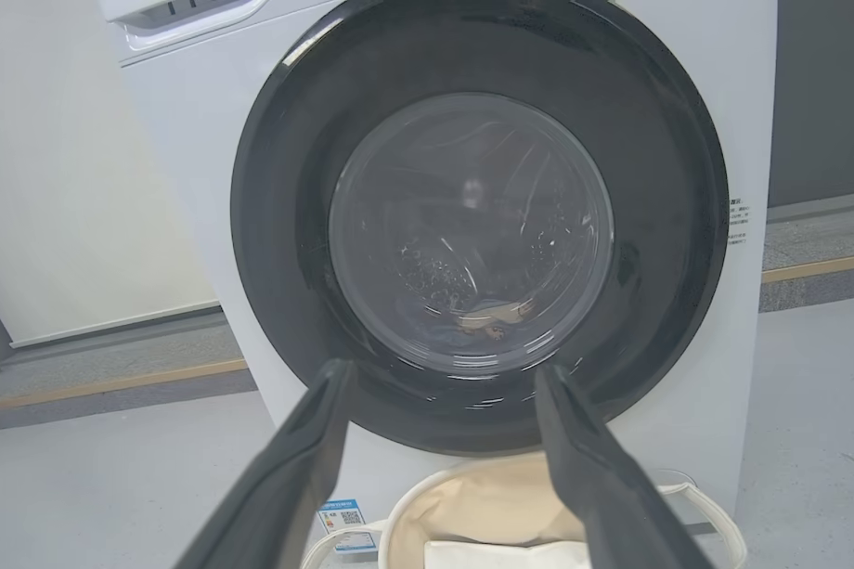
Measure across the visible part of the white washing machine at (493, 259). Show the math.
Physical size ≈ 59.2 cm
Endpoints: (203, 259), (760, 259)
Apparent size = 760 − 203 = 557 px
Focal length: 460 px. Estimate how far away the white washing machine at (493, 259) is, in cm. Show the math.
Depth = focal length × physical size ÷ apparent size = 460 × 59.2 ÷ 557 = 48.9 cm
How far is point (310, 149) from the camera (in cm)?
43.0
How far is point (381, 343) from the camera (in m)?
0.55
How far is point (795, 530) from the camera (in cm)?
62.0
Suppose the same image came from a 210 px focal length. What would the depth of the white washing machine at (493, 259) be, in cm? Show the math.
Depth = focal length × physical size ÷ apparent size = 210 × 59.2 ÷ 557 = 22.3 cm
